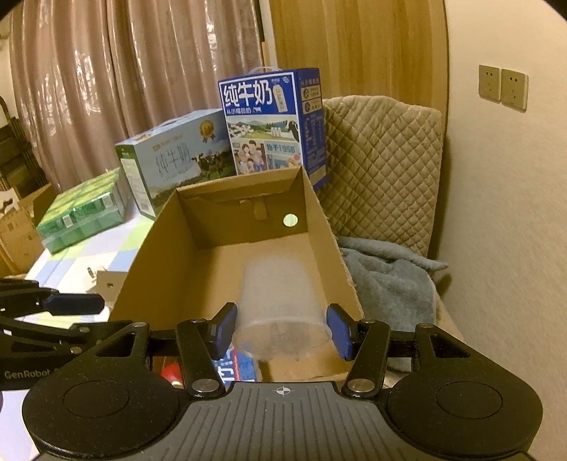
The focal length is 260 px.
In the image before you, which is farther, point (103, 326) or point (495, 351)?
point (495, 351)

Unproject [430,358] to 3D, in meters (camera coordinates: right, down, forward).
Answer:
(0.043, 0.033, 0.064)

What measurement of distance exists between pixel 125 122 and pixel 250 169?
1143mm

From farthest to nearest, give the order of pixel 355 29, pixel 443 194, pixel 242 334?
pixel 443 194 > pixel 355 29 > pixel 242 334

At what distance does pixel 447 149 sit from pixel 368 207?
341 mm

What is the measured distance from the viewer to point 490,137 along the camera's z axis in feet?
1.545

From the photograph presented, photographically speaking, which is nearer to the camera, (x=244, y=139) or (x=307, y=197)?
(x=307, y=197)

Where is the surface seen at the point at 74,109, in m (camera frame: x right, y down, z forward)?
(-1.353, -0.891, 1.154)

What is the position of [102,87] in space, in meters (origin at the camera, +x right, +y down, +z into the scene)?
(-1.096, -0.968, 1.126)

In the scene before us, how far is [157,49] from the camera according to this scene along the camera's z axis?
1083 mm

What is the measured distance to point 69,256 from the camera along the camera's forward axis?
0.526m

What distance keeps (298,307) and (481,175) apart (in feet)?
2.333

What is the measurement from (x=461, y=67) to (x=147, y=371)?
0.858 m

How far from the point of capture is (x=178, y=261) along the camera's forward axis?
0.382 m

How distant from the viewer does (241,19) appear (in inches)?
40.63

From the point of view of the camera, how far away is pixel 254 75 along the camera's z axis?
46.9 centimetres

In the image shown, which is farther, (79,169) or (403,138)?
(79,169)

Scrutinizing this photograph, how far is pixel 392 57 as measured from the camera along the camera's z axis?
1.730ft

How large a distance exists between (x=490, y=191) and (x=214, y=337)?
0.730 metres

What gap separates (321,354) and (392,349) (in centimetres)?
22.1

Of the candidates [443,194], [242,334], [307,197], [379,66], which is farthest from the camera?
[443,194]

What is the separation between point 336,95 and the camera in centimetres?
59.5

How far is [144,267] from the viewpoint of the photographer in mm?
280
